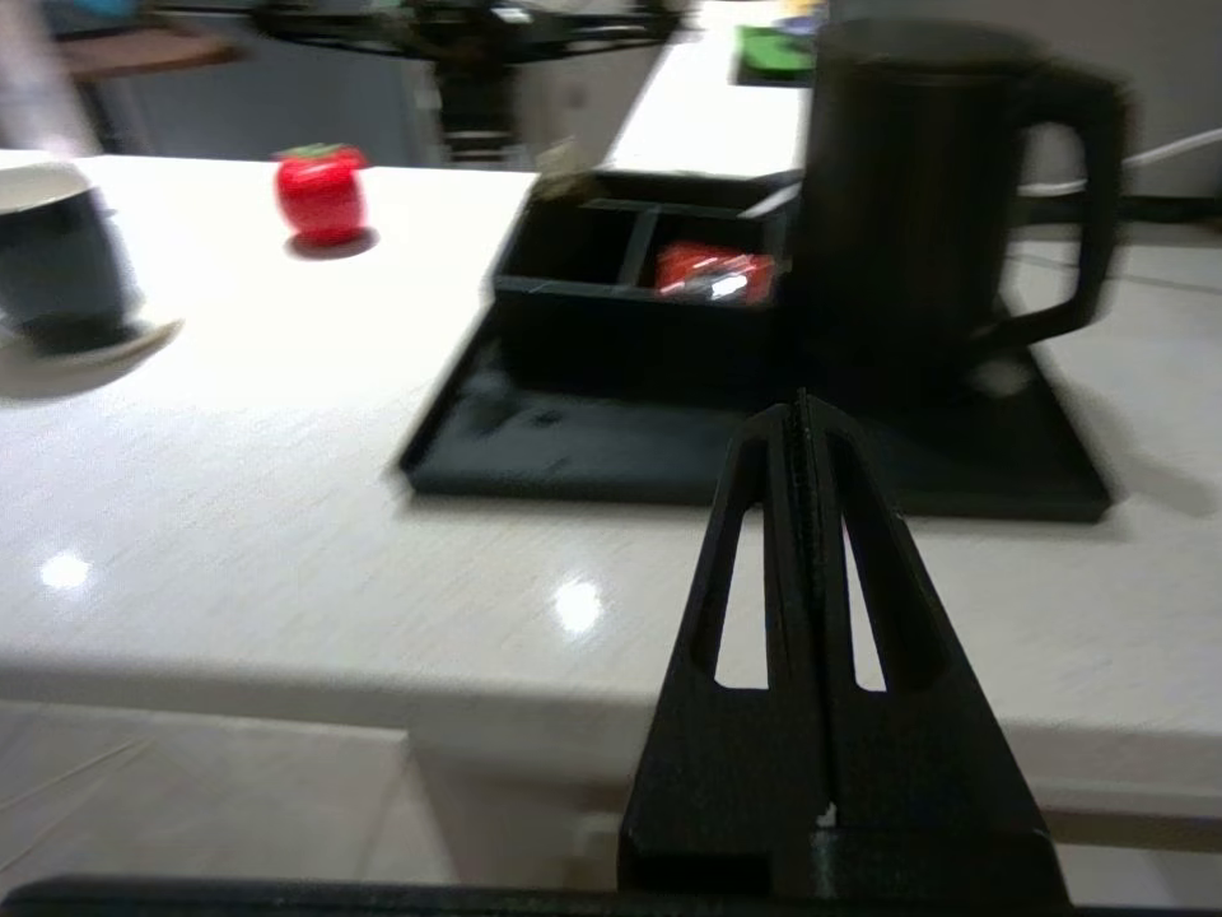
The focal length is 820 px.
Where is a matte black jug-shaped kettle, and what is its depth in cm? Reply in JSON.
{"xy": [932, 93], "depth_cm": 36.2}
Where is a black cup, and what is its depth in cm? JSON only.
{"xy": [15, 218], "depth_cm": 44.4}
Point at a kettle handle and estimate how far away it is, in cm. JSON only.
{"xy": [1078, 99], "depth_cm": 36.4}
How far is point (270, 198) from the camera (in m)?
0.631
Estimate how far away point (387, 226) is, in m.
0.595
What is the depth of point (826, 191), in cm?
41.7
